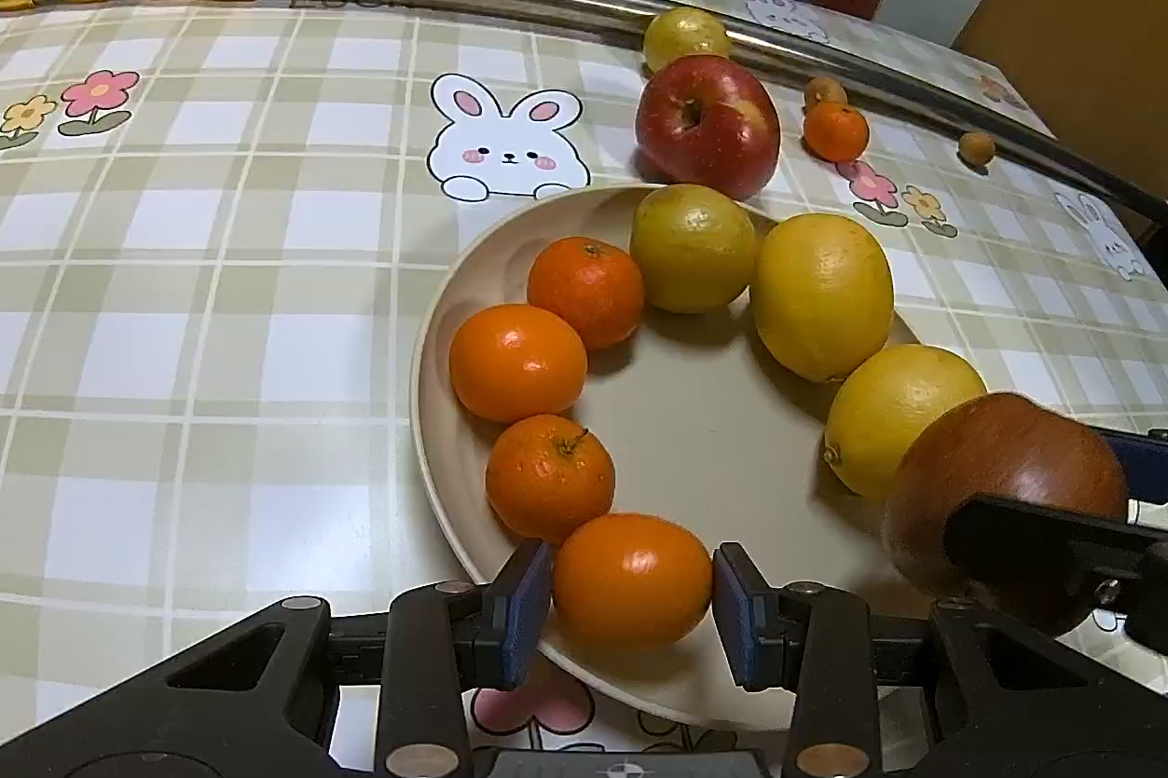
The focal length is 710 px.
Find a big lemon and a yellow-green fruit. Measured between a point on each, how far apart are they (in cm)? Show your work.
Big lemon: at (822, 295), depth ≈ 21.8 cm
Yellow-green fruit: at (685, 37), depth ≈ 32.6 cm
Gap across the image ≈ 15.3 cm
Depth gap = 32.6 − 21.8 = 10.8 cm
Straight-line distance = √(gap across the image² + depth gap²) = √(15.3² + 10.8²) = 18.7 cm
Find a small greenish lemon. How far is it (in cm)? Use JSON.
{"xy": [692, 247], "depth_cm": 21.9}
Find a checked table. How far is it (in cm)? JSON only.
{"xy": [174, 284], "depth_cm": 19.7}
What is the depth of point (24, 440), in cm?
15.2
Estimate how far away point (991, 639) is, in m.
0.08
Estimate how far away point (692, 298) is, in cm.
22.8
